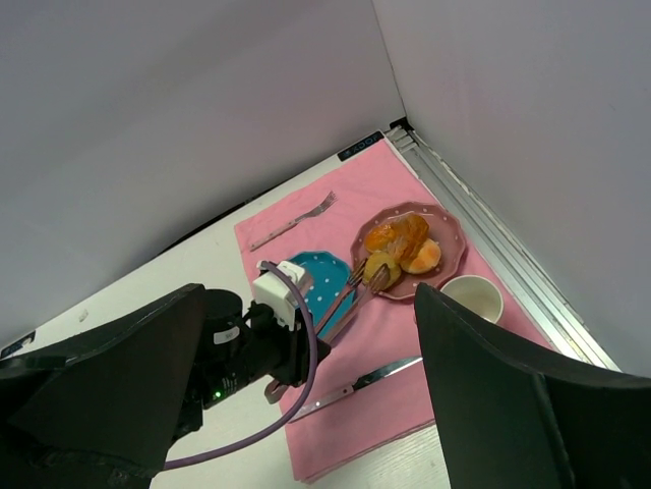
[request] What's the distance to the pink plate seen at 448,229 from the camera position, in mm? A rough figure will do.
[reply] 676 mm
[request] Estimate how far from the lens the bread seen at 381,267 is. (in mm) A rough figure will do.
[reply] 641 mm
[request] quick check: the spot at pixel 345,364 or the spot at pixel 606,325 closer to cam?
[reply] the spot at pixel 606,325
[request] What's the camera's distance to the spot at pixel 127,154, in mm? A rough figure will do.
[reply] 781 mm
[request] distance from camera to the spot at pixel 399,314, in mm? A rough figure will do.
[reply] 638 mm
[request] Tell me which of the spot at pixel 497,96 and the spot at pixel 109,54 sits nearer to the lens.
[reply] the spot at pixel 497,96
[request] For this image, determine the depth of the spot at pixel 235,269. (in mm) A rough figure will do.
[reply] 837 mm
